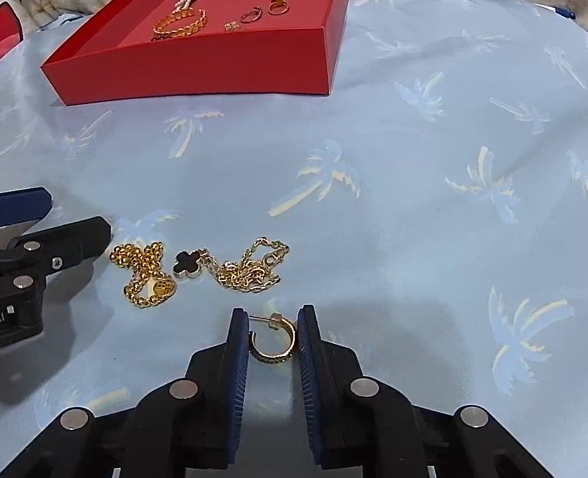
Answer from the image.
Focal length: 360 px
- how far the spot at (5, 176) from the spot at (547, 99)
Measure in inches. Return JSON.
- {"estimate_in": 16.8}
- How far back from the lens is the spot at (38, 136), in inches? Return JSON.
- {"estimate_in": 9.3}
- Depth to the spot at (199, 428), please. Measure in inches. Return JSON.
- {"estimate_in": 2.6}
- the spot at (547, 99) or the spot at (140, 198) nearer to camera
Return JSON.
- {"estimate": "spot at (140, 198)"}
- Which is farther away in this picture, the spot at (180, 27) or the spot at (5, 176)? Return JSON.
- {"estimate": "spot at (180, 27)"}
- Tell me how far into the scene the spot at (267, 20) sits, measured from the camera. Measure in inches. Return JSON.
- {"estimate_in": 11.1}
